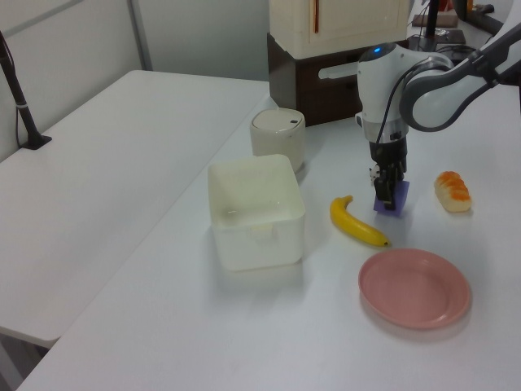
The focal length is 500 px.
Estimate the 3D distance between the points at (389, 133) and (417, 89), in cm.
14.7
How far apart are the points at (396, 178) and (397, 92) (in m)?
0.199
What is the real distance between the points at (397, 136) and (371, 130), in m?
0.051
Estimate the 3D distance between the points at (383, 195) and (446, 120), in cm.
25.5
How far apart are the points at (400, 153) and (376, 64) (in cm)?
20.0
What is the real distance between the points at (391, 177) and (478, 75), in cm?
30.0
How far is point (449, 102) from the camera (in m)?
0.820
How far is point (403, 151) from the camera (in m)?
1.007
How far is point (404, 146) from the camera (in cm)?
100.6
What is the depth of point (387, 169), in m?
1.023
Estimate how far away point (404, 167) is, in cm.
110.8
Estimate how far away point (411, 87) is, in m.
0.846
